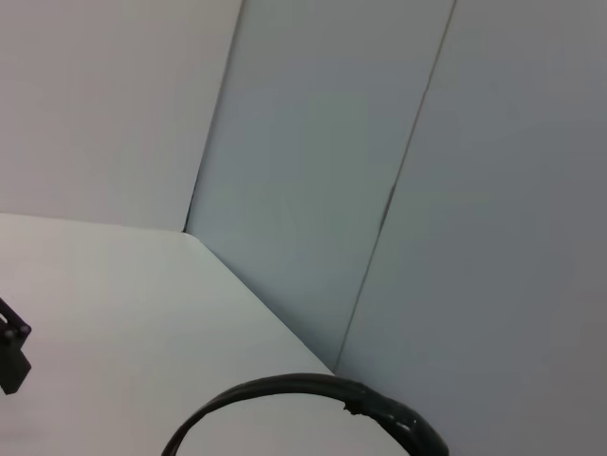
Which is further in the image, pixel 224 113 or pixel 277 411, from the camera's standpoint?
pixel 224 113

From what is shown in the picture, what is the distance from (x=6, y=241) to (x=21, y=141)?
144mm

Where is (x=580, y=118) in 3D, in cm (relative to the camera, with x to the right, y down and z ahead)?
(20.4, -8.4, 43.8)

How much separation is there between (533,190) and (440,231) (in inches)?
3.85

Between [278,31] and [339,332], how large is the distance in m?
0.400

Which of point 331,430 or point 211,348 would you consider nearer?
point 331,430

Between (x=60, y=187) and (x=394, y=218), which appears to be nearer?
(x=394, y=218)

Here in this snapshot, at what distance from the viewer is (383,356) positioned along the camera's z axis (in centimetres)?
58.4

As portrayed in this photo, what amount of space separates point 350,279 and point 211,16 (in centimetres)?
43.7

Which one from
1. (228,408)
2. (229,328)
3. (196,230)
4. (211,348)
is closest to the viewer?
(228,408)

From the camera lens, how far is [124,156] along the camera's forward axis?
822 mm

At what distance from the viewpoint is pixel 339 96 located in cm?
66.1

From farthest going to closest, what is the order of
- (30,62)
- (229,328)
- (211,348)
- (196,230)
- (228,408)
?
(196,230) → (30,62) → (229,328) → (211,348) → (228,408)

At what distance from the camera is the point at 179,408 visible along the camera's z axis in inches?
18.57

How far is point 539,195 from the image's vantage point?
461 mm

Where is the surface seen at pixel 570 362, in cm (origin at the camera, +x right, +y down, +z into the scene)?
(19.3, 9.9, 43.0)

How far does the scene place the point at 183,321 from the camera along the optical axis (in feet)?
2.029

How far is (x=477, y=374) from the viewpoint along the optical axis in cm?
49.4

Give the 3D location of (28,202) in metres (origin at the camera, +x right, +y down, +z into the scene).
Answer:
(-0.377, -0.036, 0.779)

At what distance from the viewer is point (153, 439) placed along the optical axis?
0.426 metres

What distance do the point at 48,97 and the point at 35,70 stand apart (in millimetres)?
35

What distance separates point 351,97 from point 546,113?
0.783 ft

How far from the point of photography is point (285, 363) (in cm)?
59.7
